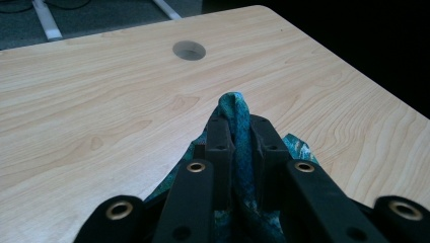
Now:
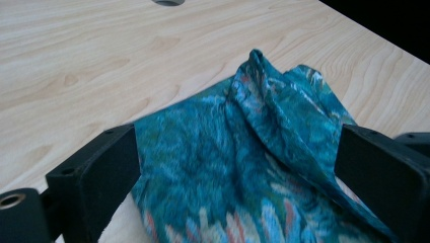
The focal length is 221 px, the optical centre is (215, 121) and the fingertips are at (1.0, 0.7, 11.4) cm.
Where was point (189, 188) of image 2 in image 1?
out of view
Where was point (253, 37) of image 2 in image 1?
[269, 96]
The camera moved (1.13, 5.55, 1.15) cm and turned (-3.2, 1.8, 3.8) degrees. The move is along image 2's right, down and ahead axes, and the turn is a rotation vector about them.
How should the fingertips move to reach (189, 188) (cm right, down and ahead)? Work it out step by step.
Same point in image 1: out of view, so can't triangulate
Depth by eye ≈ 14.5 cm
Right of the camera = (x - centre x) · depth / focal length = (189 - 215) · 14.5 / 221 = -1.7 cm
Down from the camera = (y - centre y) · depth / focal length = (188 - 121) · 14.5 / 221 = 4.4 cm
From the fingertips = (right, down, depth) - fingertips = (-1.7, 4.4, 14.5) - (1.0, 0.7, 11.4) = (-2.7, 3.7, 3.1) cm
Between the fingers? no
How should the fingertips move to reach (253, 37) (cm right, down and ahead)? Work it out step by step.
Same point in image 1: (269, 96)
Lens distortion: small
Corrected for the turn = (269, 96) rotated by (3.2, -1.8, -3.8) degrees = (260, 80)
Shift in y = 80 - 37 = 43 px
Pixels from centre = 80 - 121 = -41 px
Depth = (focal length · move down - pixels from centre · move ahead) / shift = (221 · 5.55 - (-41) · 1.15) / 43 = (1226.55 - (-47.15)) / 43 = 1273.7 / 43 = 29.6 cm
Right of the camera = (x - centre x) · depth / focal length = (253 - 215) · 29.6 / 221 = 5.1 cm
Down from the camera = (y - centre y) · depth / focal length = (37 - 121) · 29.6 / 221 = -11.3 cm
From the fingertips = (right, down, depth) - fingertips = (5.1, -11.3, 29.6) - (1.0, 0.7, 11.4) = (4.1, -12.0, 18.2) cm
Between the fingers? no
